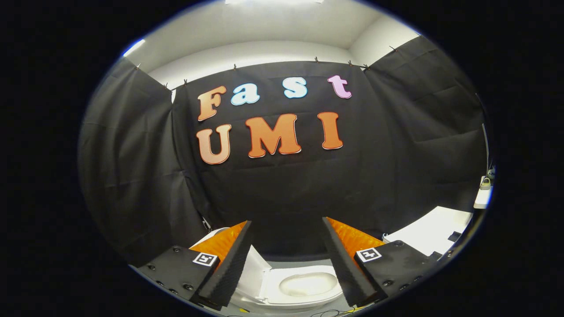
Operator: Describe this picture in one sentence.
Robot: A fisheye view past two orange and black gripper jaws shows a white toilet-like object in front of black curtains with colourful letters spelling "Fast UMI".
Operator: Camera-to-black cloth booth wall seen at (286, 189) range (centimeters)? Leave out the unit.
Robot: 105.6
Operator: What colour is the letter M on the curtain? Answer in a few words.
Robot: Reddish orange
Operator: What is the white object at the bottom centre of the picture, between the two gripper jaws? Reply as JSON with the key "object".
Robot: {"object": "toilet"}
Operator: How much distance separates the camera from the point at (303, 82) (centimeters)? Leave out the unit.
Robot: 113.0
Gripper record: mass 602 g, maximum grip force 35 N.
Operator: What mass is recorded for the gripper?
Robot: The gripper's recorded mass is 602 g.
